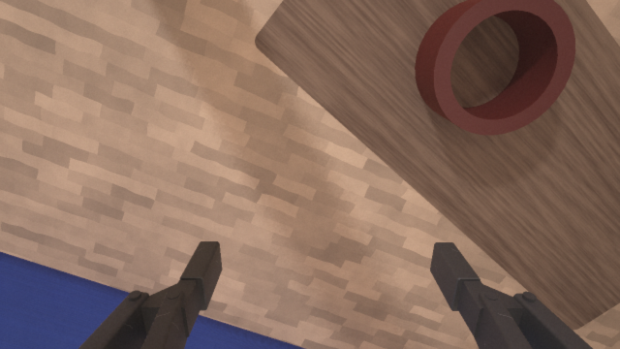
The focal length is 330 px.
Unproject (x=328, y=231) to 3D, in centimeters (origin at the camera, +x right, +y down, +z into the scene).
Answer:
(2.0, 6.0, 35.3)

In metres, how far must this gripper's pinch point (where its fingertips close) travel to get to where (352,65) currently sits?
0.18

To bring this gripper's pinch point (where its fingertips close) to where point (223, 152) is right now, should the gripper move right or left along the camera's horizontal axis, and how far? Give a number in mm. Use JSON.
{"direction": "left", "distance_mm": 91}

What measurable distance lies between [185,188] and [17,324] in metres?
0.33

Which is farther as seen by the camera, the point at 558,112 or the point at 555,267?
the point at 555,267

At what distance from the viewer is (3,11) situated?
273mm

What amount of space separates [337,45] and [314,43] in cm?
2.0

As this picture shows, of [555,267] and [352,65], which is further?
[555,267]

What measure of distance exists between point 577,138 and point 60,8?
46.6cm

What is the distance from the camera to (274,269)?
0.37 meters

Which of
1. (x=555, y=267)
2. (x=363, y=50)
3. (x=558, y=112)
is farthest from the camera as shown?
(x=555, y=267)

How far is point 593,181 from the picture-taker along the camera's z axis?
330 mm

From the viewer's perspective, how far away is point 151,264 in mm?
369

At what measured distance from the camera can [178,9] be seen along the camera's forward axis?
272mm

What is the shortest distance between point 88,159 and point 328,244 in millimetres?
253

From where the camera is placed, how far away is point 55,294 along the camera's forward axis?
0.49m

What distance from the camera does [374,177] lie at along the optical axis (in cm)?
32.9

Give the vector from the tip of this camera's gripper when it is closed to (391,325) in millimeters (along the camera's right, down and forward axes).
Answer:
(90, 139, 231)

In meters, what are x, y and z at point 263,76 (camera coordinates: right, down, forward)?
(-0.040, -0.086, 0.292)

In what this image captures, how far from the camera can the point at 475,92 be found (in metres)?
0.30

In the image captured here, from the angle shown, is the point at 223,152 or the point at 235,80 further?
the point at 223,152

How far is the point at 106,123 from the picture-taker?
1.012 feet

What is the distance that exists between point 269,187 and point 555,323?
0.25m

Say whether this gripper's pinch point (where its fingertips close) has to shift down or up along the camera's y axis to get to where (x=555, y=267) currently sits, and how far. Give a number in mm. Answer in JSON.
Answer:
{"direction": "down", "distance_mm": 60}

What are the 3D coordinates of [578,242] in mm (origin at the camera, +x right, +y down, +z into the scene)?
(287, 73, 358)

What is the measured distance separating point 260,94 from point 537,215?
304mm

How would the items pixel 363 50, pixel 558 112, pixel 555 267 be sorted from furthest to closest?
pixel 555 267 > pixel 558 112 > pixel 363 50
